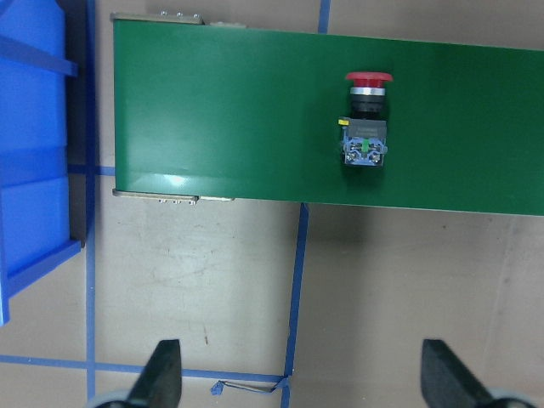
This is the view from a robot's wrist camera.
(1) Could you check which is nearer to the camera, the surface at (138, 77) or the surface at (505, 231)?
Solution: surface at (138, 77)
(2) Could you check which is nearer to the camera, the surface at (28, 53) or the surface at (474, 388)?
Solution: surface at (474, 388)
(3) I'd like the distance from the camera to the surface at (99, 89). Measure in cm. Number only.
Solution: 41.7
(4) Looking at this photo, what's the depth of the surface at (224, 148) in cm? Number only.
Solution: 36.3
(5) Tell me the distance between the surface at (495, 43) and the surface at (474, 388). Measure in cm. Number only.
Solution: 41.4
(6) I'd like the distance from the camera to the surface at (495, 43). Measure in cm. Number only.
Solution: 41.3
